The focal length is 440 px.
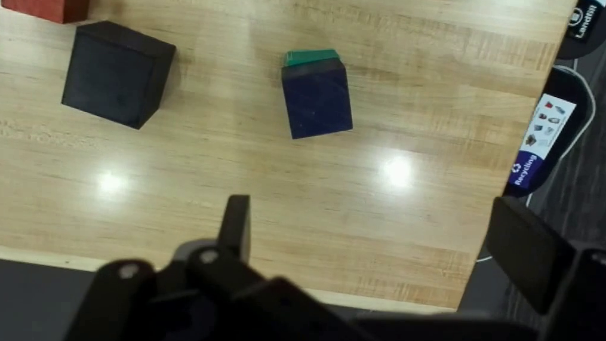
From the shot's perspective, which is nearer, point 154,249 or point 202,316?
point 202,316

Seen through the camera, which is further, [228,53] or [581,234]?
[581,234]

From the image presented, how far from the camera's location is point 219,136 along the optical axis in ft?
1.457

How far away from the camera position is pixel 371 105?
0.439 m

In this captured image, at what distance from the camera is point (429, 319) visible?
3.78 inches

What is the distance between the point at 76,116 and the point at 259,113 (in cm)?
18.3

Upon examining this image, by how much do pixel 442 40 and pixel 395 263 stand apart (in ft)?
0.824

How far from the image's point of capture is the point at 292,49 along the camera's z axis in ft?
1.358

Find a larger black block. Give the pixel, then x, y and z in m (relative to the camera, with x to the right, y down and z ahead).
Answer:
[113,76], at (-0.153, -0.076, 0.349)

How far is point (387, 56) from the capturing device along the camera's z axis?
42.1 cm

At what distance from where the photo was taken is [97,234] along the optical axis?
48.1cm

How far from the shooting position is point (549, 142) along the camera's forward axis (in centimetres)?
97.9

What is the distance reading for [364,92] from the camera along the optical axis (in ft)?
1.421

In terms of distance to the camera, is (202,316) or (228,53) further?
(228,53)

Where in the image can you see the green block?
[311,57]

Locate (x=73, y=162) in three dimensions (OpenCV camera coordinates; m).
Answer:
(-0.238, -0.008, 0.448)

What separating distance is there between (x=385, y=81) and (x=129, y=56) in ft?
0.770

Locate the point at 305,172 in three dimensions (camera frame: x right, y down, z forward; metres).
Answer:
(0.002, 0.002, 0.464)

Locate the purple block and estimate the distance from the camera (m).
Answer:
[319, 101], 0.334 m

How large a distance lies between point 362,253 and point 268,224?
0.113m
